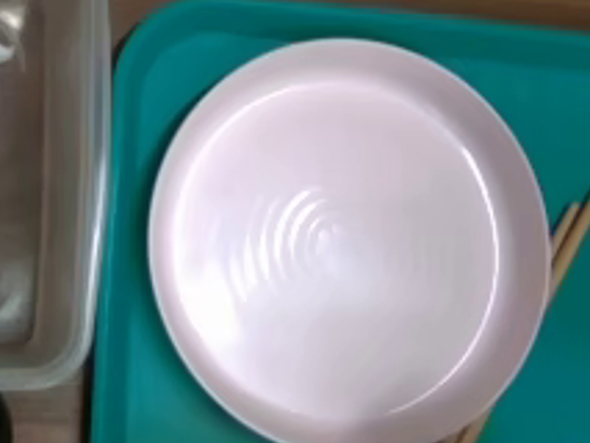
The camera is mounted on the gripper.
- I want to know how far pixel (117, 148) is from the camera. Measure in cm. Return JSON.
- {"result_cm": 38.8}
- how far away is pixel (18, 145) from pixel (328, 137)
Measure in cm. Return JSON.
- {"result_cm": 14.4}
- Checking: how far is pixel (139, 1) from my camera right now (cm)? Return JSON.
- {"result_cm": 41.9}
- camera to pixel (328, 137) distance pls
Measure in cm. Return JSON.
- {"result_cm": 43.2}
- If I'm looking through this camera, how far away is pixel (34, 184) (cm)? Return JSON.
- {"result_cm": 39.0}
